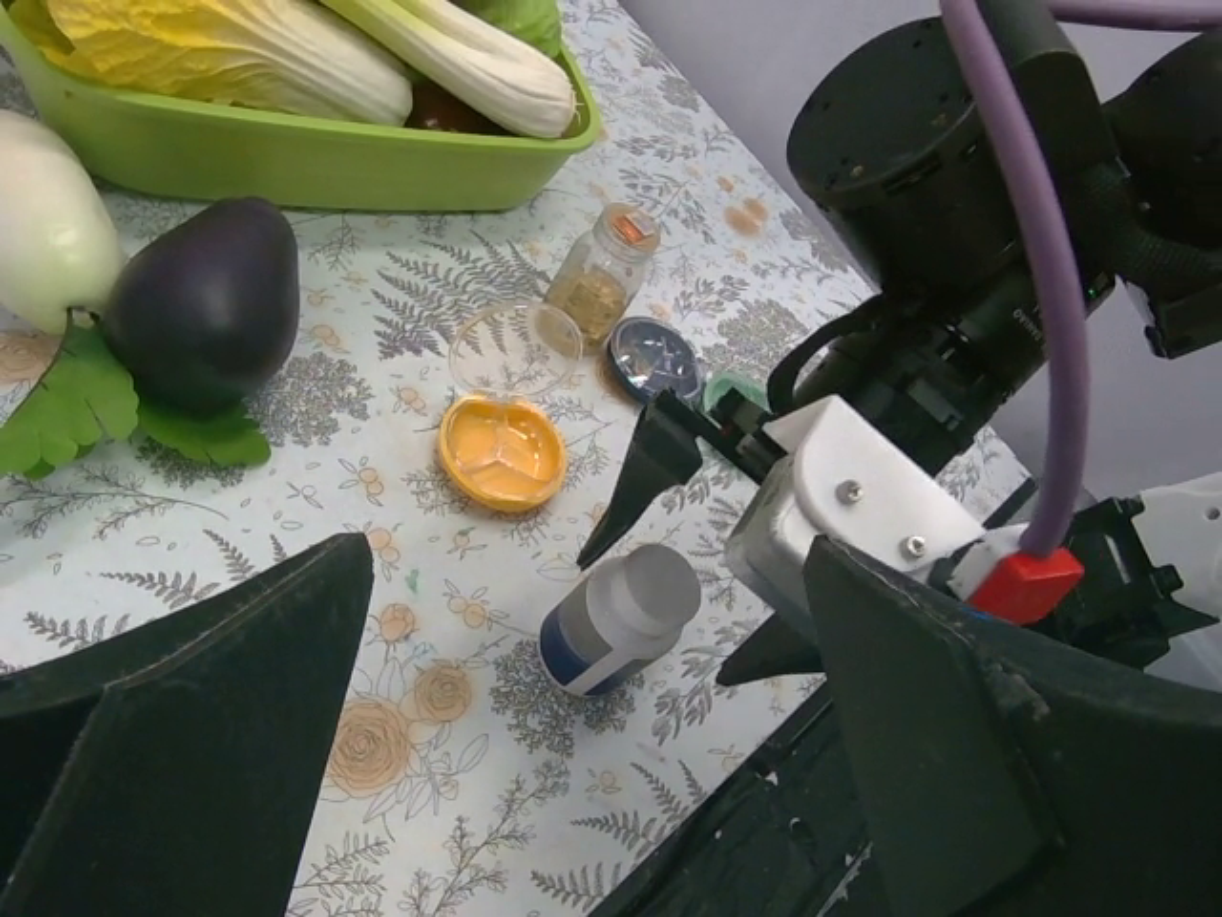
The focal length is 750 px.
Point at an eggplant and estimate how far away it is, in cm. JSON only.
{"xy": [201, 316], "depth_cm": 31.7}
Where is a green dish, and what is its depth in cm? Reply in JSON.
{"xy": [155, 144], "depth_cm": 37.6}
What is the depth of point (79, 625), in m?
0.29
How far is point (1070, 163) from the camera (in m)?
0.20
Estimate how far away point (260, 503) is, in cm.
35.5
